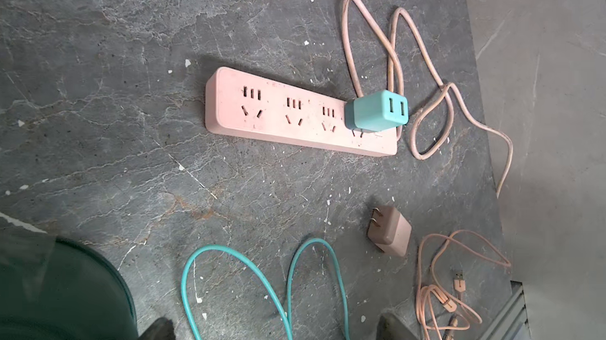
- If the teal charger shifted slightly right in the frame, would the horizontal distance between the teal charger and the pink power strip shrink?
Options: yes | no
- no
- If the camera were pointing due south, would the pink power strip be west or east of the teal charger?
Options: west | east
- east
